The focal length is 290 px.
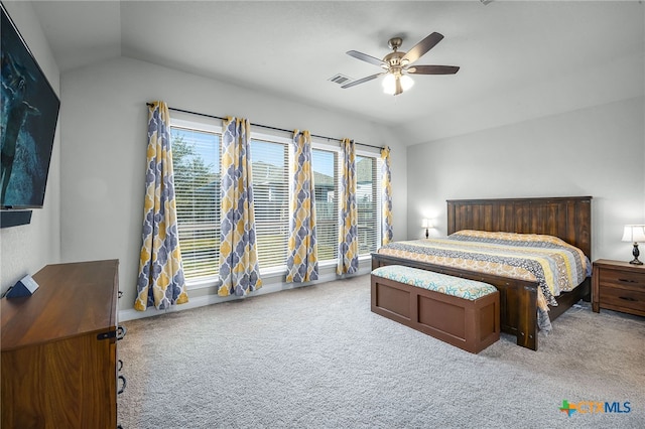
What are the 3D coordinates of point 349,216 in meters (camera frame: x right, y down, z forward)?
(0.49, 0.03, 5.29)

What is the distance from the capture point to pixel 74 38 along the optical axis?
255 cm

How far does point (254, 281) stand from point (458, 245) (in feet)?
9.67

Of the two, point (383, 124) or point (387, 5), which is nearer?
point (387, 5)

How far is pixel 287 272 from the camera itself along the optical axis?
459 centimetres

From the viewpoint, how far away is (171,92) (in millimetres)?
3641

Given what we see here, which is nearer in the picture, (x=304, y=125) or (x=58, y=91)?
(x=58, y=91)

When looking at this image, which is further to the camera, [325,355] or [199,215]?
[199,215]

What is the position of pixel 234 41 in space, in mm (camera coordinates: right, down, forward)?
(-922, -1807, 3033)

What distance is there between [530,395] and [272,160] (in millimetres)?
3987

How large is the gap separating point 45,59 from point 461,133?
19.3 ft

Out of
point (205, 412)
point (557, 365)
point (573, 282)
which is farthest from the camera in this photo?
point (573, 282)

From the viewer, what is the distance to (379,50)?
10.5 feet

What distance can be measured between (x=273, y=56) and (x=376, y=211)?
12.1 ft

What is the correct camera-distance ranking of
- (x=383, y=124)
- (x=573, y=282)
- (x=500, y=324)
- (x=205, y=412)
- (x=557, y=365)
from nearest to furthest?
(x=205, y=412) < (x=557, y=365) < (x=500, y=324) < (x=573, y=282) < (x=383, y=124)

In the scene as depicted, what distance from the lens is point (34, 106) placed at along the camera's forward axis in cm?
170

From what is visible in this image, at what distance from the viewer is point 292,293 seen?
14.5 ft

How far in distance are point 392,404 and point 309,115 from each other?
4.25 meters

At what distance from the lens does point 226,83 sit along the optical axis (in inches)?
158

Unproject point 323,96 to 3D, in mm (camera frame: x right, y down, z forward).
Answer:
(8, -1838, 4504)

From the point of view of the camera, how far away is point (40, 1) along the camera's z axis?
79.6 inches

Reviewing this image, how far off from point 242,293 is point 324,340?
1621mm

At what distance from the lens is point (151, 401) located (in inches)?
77.2
